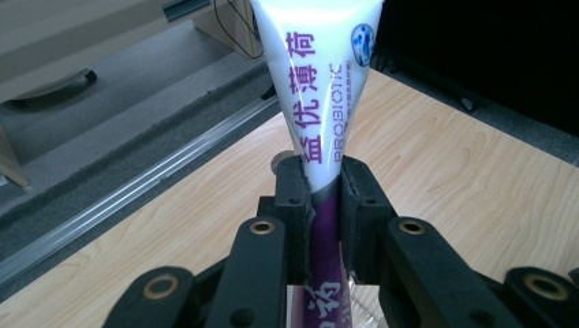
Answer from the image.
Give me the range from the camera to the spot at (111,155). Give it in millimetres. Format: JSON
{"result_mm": 1239}
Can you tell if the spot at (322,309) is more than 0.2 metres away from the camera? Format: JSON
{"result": false}
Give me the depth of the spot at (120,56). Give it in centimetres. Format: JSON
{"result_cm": 169.3}
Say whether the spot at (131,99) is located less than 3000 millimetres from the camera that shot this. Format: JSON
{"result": true}
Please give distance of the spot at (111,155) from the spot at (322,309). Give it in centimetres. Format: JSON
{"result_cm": 137.8}
